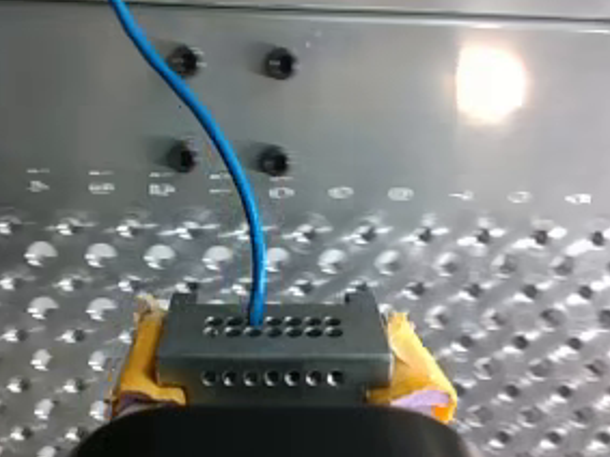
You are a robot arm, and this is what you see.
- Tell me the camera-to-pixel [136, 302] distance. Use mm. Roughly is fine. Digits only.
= 222
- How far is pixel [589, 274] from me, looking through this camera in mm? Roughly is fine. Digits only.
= 236
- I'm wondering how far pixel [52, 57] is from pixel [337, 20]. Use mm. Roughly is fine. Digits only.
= 89
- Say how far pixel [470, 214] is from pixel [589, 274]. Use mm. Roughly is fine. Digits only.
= 49
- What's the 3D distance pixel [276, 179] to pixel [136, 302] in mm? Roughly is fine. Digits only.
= 65
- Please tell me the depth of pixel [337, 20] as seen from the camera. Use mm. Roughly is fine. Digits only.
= 203
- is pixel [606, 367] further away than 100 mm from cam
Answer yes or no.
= Yes.
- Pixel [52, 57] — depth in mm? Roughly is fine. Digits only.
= 198
